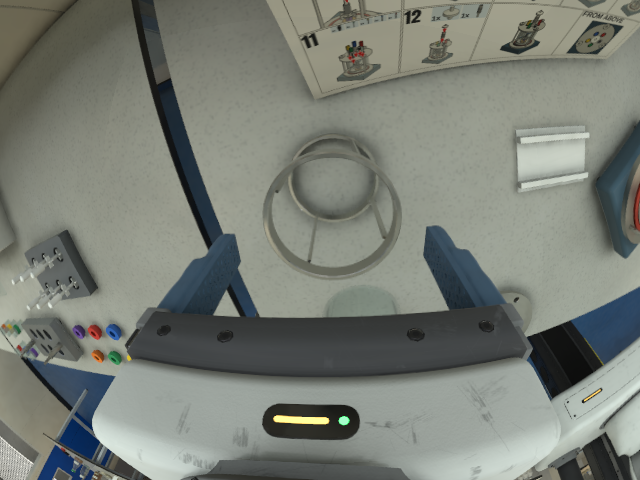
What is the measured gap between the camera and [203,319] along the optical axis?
78 mm

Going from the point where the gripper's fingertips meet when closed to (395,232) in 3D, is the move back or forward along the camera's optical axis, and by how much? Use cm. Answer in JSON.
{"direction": "forward", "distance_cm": 3.1}

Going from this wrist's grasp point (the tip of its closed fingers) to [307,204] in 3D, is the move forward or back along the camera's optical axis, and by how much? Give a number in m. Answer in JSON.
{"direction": "forward", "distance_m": 0.157}

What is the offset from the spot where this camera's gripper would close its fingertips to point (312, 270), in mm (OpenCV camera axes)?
(-12, 21, 53)

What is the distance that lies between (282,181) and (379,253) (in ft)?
0.306

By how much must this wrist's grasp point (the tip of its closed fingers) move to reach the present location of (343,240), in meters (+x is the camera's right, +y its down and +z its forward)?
(0.022, -0.002, 0.175)

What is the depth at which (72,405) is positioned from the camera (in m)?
2.902

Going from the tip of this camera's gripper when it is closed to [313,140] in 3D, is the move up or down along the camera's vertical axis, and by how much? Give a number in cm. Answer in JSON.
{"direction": "up", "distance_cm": 10.3}

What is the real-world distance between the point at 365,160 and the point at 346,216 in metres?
0.142

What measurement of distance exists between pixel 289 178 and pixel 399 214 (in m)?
0.144

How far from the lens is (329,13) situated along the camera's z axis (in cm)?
15.1

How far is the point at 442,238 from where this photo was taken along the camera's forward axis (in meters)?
0.139

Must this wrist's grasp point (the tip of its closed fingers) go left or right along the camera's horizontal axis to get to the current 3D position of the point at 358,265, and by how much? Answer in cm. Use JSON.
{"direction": "right", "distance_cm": 2.4}

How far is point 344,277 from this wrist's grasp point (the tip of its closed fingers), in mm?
57

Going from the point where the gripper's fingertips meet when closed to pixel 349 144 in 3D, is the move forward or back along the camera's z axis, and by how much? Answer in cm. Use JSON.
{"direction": "forward", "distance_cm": 12.4}

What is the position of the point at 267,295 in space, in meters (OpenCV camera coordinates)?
(-0.073, 0.077, 0.384)

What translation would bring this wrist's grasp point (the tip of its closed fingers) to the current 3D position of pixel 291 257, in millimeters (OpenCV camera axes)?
(-28, 11, 52)

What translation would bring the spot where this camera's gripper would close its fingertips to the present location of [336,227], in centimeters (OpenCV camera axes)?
(1.3, -1.7, 16.8)

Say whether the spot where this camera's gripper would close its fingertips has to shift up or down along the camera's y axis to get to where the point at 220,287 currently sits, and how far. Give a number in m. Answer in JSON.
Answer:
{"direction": "down", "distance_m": 0.022}

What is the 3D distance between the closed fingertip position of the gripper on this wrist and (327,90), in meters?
0.172
